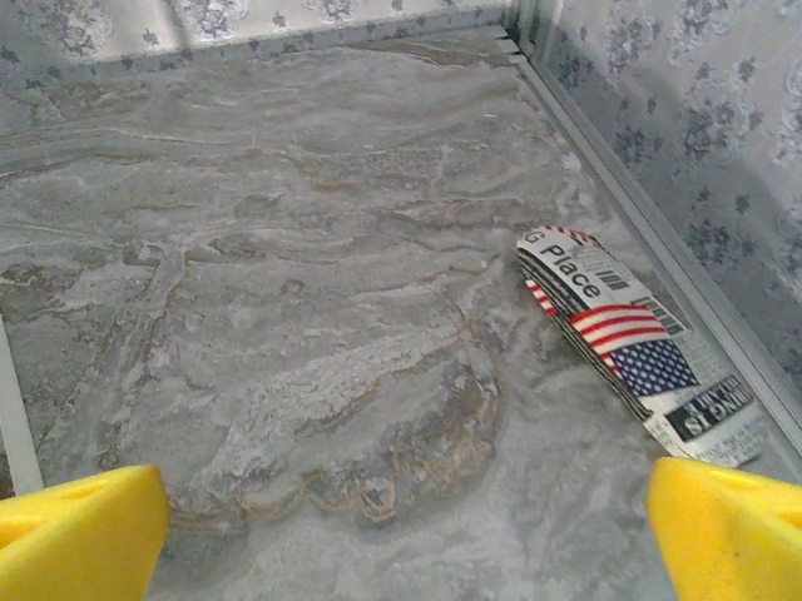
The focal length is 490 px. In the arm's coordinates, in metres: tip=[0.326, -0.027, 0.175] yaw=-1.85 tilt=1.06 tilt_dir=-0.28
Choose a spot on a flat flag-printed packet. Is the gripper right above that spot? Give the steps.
Flat flag-printed packet: pixel (633, 338)
Spot straight below the gripper: (407, 578)
Error right in the image ≈ 0.117 m
Error up in the image ≈ 0.103 m
Image right, in the arm's axes = (cos(yaw), sin(yaw)) = (cos(-1.85), sin(-1.85)) = (-0.276, -0.961)
Image up, in the arm's axes = (-sin(yaw), cos(yaw)) = (0.961, -0.276)
Move = error right × image right + error up × image up = 0.117 × (-0.276, -0.961) + 0.103 × (0.961, -0.276) = (0.067, -0.141) m
Target = tip + move = (0.326, -0.027) + (0.067, -0.141) = (0.393, -0.168) m
Length of the move = √(0.067² + (-0.141)²) = 0.156 m
Lined up (within 0.02 m)? 0.156 ≥ 0.02, so no
